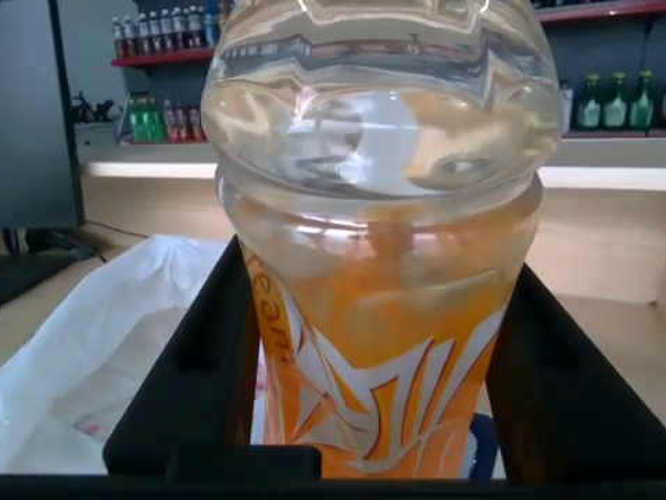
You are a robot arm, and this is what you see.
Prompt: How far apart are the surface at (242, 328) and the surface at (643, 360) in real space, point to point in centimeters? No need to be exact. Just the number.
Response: 46

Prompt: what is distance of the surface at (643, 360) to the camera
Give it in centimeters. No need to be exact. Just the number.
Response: 42

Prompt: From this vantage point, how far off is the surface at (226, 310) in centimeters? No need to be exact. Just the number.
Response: 9

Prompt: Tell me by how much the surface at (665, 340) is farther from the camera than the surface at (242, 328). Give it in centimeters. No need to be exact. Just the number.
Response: 36

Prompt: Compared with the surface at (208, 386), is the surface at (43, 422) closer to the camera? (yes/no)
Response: No.

